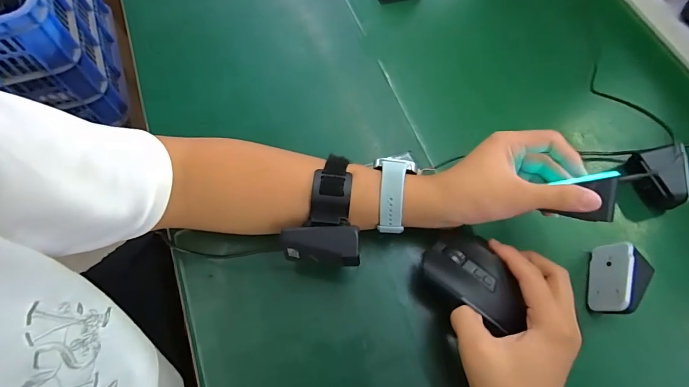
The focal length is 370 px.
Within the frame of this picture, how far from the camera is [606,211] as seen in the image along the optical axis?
300mm

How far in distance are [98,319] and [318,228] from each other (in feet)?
0.638

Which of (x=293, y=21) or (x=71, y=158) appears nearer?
(x=71, y=158)

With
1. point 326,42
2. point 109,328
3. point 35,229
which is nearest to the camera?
point 35,229

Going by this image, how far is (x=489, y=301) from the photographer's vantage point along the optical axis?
0.308 meters

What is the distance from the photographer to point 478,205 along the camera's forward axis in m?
0.316

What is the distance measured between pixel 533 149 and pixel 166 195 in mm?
326

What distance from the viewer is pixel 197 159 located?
327 millimetres

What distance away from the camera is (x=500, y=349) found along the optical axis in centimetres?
27.7

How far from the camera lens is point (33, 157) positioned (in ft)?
0.732

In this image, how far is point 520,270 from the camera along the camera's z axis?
306 millimetres

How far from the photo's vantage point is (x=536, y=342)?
27.3 cm

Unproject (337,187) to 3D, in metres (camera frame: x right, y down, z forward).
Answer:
(-0.006, -0.005, 0.327)

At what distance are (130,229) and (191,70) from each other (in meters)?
0.281

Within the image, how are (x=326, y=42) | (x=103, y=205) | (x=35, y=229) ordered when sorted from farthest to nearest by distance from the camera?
(x=326, y=42)
(x=103, y=205)
(x=35, y=229)

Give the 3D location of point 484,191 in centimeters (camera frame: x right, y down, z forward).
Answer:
(11.9, -0.2, 31.5)

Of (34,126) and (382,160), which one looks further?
(382,160)

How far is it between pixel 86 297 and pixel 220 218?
11.7 cm

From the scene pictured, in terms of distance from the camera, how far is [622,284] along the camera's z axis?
344 millimetres

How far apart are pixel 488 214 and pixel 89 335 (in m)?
0.342

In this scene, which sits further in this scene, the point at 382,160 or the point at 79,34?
the point at 79,34

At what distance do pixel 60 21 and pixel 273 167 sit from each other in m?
0.603

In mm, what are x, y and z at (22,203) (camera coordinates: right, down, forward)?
(-186, 6, 213)
